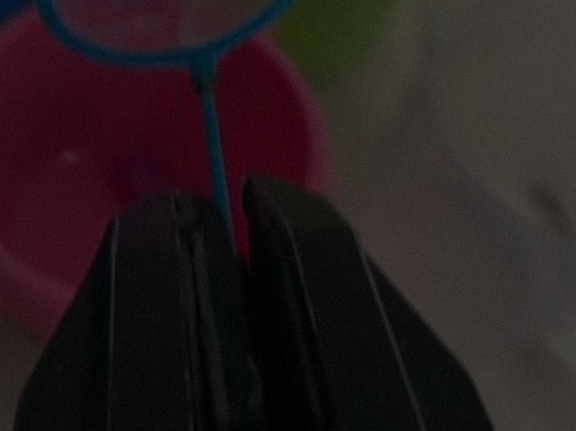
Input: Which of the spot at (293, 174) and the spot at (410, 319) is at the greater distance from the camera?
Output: The spot at (293, 174).
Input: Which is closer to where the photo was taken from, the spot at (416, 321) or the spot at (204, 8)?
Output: The spot at (416, 321).
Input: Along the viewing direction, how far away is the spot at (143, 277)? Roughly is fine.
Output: 0.07 m.
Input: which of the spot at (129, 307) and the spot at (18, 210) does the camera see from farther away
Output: The spot at (18, 210).
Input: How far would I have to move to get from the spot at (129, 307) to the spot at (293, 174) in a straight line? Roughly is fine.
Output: 0.17 m.
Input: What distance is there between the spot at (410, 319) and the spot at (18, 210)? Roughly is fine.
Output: 0.22 m.
